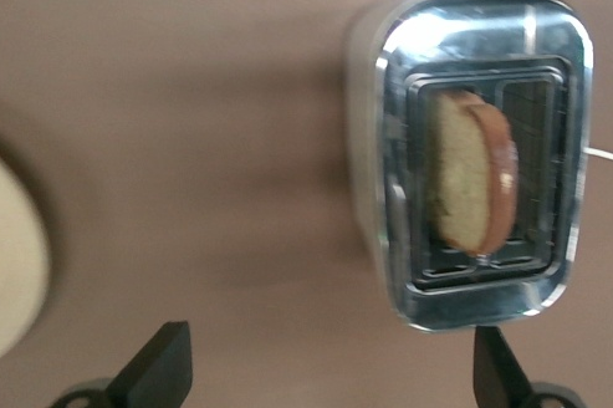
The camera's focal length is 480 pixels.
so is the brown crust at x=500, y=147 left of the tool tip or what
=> no
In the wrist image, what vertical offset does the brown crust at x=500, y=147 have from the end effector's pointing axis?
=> up 54 millimeters
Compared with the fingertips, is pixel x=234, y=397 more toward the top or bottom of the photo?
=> bottom
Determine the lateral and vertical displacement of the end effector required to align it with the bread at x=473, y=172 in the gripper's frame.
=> right 76 millimeters / up 37 millimeters
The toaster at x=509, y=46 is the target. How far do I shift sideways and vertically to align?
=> right 103 millimeters / up 116 millimeters
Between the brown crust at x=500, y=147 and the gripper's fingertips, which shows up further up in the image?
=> the brown crust at x=500, y=147
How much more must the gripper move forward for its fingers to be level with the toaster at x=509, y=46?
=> 163 millimeters
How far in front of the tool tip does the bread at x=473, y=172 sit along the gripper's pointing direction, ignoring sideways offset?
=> 138 millimeters
